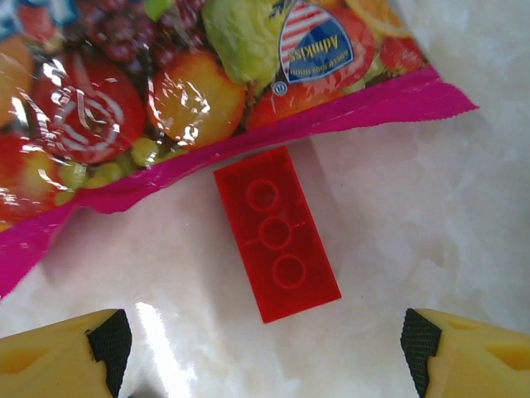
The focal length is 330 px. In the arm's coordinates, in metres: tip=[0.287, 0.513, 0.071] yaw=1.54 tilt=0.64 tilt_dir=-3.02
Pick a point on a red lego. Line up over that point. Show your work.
Red lego: at (290, 273)
Where the gripper would land: (276, 310)
Gap right in the picture ~ 0.006 m
Gap up in the picture ~ 0.013 m
Picture right, in the arm's axes = (cos(yaw), sin(yaw)) = (cos(1.54), sin(1.54)) = (0.031, 1.000)
Picture up, in the arm's axes = (-sin(yaw), cos(yaw)) = (-1.000, 0.031)
Move = gap right * picture right + gap up * picture up = 0.006 * (0.031, 1.000) + 0.013 * (-1.000, 0.031) = (-0.013, 0.006) m
Goal = tip + move = (0.287, 0.513) + (-0.013, 0.006) = (0.274, 0.519) m
Length of the move = sqrt((-0.013)**2 + 0.006**2) = 0.014 m
Lined up to begin with (within 0.02 m)? 0.014 < 0.02, so yes
